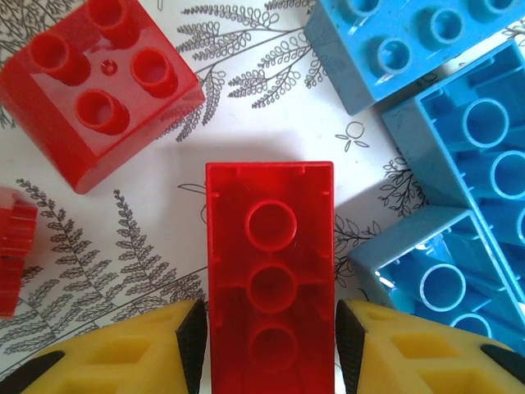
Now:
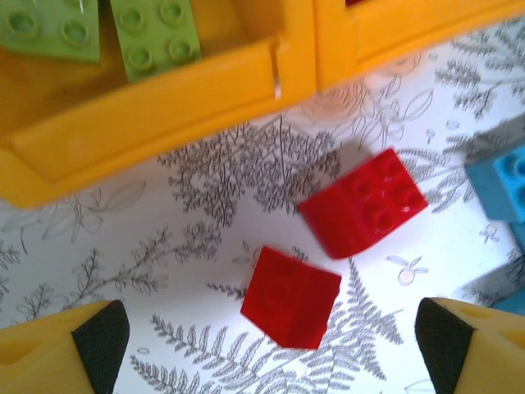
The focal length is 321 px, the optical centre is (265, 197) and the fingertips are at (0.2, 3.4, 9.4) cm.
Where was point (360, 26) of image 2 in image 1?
out of view
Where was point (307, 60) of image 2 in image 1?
out of view
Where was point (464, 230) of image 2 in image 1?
[310, 132]
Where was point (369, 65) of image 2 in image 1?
out of view
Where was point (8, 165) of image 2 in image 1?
out of view
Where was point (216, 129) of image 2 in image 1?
out of view
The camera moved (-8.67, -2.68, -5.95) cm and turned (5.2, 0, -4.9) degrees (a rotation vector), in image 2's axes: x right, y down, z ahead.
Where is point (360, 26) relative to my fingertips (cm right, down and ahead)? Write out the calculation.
In image 1: out of view, so can't triangulate
Estimated depth ≈ 11.5 cm
Right of the camera = (x − centre x) × depth / focal length = (360 − 265) × 11.5 / 321 = 3.4 cm
Down from the camera = (y − centre y) × depth / focal length = (26 − 197) × 11.5 / 321 = -6.1 cm
From the fingertips = (right, down, depth) − fingertips = (3.4, -6.1, 11.5) − (0.2, 3.4, 9.4) = (3.2, -9.5, 2.1) cm
Would closing now pinch that exact spot? no
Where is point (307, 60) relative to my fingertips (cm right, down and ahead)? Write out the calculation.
In image 1: out of view, so can't triangulate
Estimated depth ≈ 11.5 cm
Right of the camera = (x − centre x) × depth / focal length = (307 − 265) × 11.5 / 321 = 1.5 cm
Down from the camera = (y − centre y) × depth / focal length = (60 − 197) × 11.5 / 321 = -4.9 cm
From the fingertips = (right, down, depth) − fingertips = (1.5, -4.9, 11.5) − (0.2, 3.4, 9.4) = (1.3, -8.3, 2.1) cm
Would closing now pinch that exact spot? no
